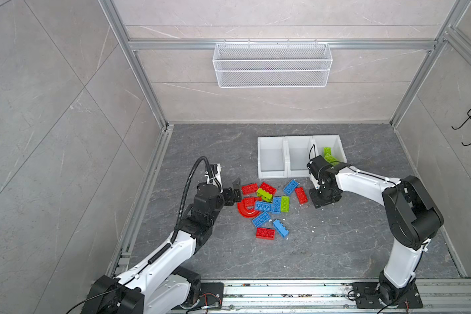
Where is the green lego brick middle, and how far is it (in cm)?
(285, 200), 95.9 cm
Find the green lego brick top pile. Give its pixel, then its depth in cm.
(266, 196), 94.6 cm
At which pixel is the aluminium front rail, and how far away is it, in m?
(440, 296), 0.766 m
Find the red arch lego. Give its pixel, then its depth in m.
(246, 208), 0.929 m
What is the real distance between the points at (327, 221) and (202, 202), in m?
0.503
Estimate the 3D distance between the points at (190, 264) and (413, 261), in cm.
66.5
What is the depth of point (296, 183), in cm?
98.5
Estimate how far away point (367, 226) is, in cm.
89.4
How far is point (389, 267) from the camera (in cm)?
63.9
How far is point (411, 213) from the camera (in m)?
0.500
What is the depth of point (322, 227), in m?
0.895
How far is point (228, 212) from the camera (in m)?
0.932
